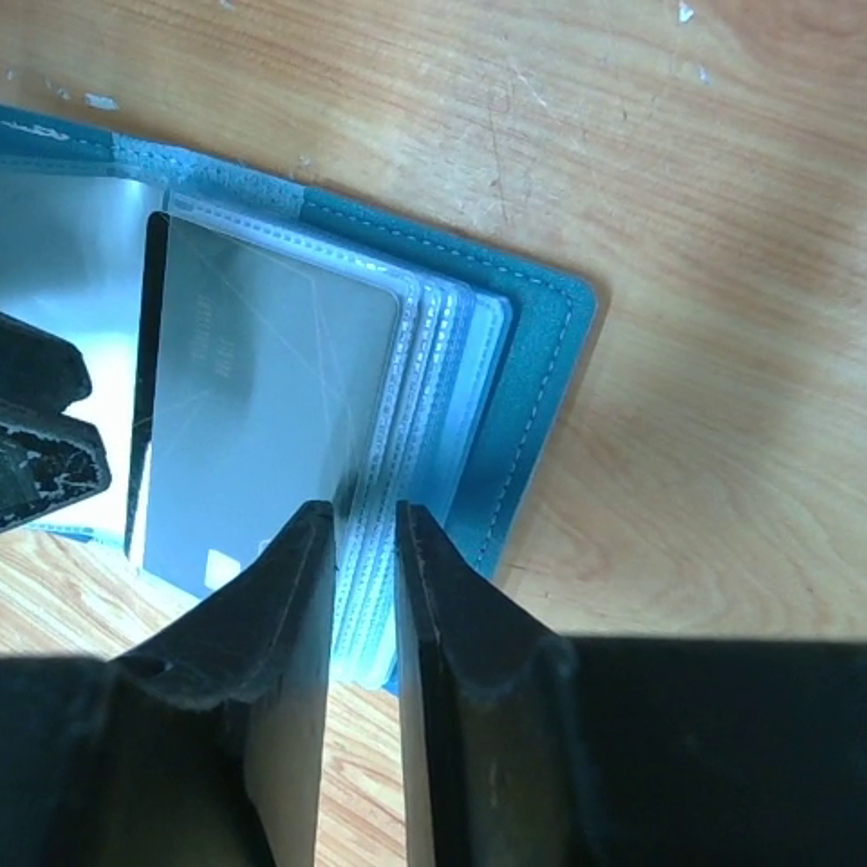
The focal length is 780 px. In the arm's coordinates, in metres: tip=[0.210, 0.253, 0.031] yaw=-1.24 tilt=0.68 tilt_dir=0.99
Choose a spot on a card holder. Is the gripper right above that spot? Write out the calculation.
Card holder: pixel (501, 307)
Going straight down, the gripper lands at: (348, 508)
Error right in the picture ≈ 0.027 m
Error up in the picture ≈ 0.042 m
Picture right, in the arm's axes = (cos(yaw), sin(yaw)) = (cos(-1.24), sin(-1.24)) = (0.325, -0.946)
Picture up, in the arm's axes = (-sin(yaw), cos(yaw)) = (0.946, 0.325)
Move = error right · picture right + error up · picture up = 0.027 · (0.325, -0.946) + 0.042 · (0.946, 0.325) = (0.049, -0.012) m
Goal = tip + move = (0.210, 0.253) + (0.049, -0.012) = (0.259, 0.241) m
Length of the move = √(0.049² + (-0.012)²) = 0.050 m
Lined up (within 0.02 m)? 0.050 ≥ 0.02, so no
